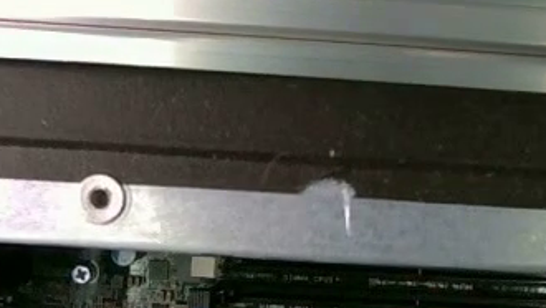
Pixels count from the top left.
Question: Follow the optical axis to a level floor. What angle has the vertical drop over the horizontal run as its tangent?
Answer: approximately 87°

